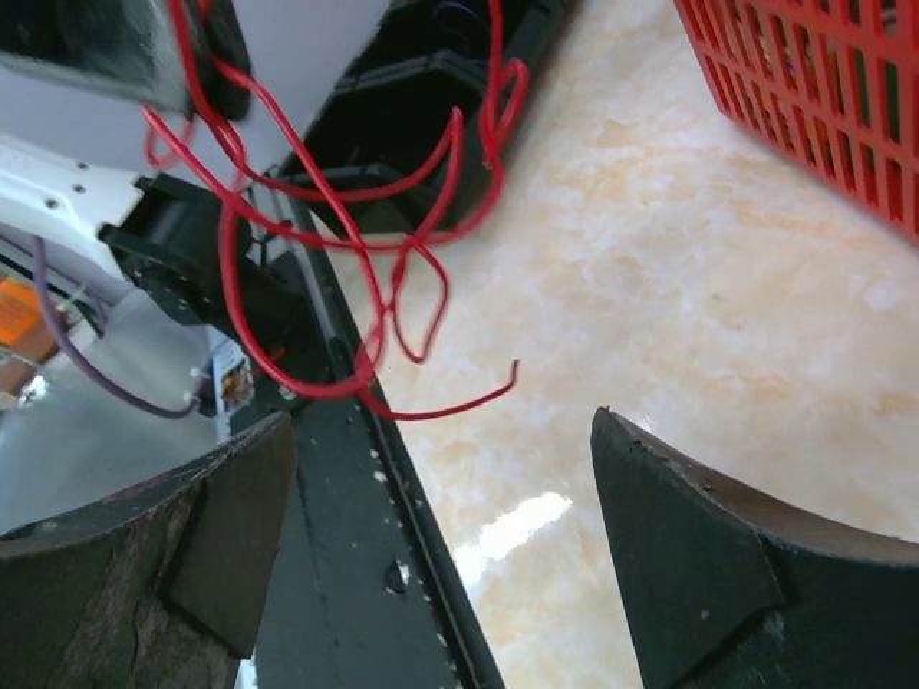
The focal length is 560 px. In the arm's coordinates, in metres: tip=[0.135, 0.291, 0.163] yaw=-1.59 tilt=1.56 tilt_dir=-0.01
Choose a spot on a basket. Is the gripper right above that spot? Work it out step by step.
Basket: pixel (814, 75)
Going straight down, the gripper lands at: (613, 579)
Error right in the picture: about 0.146 m
Error up in the picture: about 0.162 m
Picture right, in the arm's axes = (cos(yaw), sin(yaw)) = (cos(-1.59), sin(-1.59)) = (-0.019, -1.000)
Picture up, in the arm's axes = (-sin(yaw), cos(yaw)) = (1.000, -0.019)
Move = error right * picture right + error up * picture up = 0.146 * (-0.019, -1.000) + 0.162 * (1.000, -0.019) = (0.159, -0.149) m
New position = tip + move = (0.135, 0.291) + (0.159, -0.149) = (0.294, 0.142) m
Distance to move = sqrt(0.159^2 + (-0.149)^2) = 0.218 m
Lined up (within 0.02 m)? 0.218 >= 0.02, so no
